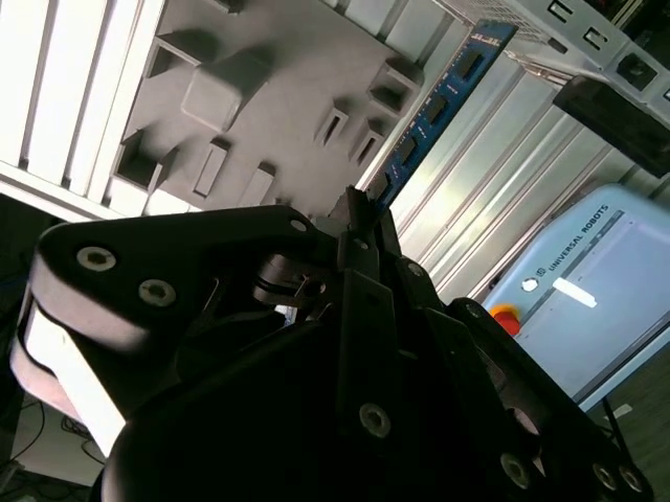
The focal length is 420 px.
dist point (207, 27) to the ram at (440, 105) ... 262 millimetres
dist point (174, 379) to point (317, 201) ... 347 millimetres
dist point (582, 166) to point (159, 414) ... 443 millimetres
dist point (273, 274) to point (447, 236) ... 358 millimetres
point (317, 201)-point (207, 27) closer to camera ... point (207, 27)
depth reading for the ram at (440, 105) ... 145 millimetres
